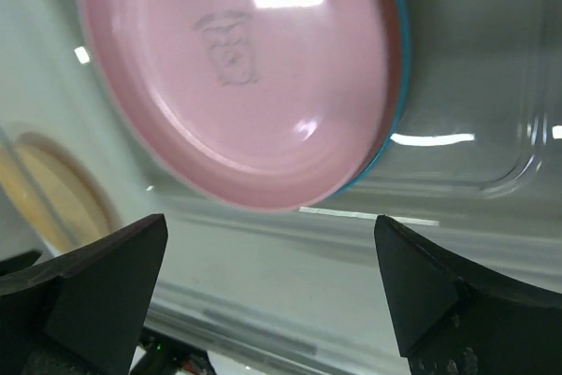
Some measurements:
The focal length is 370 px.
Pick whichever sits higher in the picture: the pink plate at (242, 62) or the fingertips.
the pink plate at (242, 62)
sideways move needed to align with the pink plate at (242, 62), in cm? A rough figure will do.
2 centimeters to the left
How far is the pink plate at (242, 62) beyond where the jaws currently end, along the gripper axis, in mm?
114 millimeters
